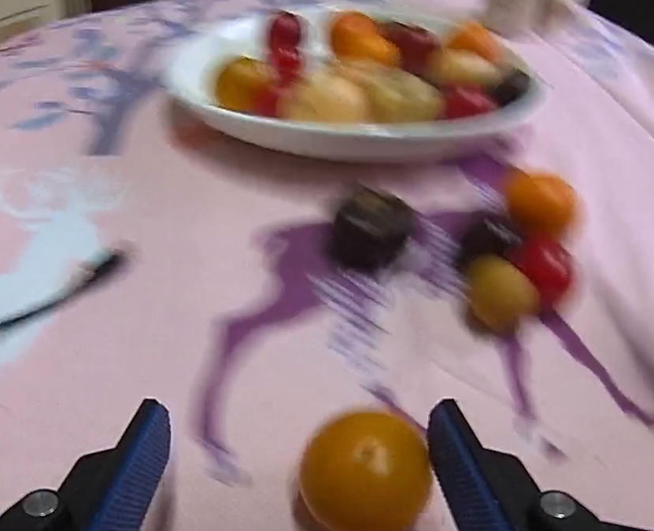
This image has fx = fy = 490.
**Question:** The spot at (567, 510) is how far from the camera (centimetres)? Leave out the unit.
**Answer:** 6.8

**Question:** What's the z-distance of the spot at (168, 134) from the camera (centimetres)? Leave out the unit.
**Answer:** 28.9

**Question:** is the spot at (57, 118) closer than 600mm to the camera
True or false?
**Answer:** true

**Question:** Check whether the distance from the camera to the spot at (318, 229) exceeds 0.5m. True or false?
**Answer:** false

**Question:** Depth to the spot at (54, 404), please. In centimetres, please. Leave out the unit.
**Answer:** 15.3

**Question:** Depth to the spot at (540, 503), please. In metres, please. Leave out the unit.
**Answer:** 0.070

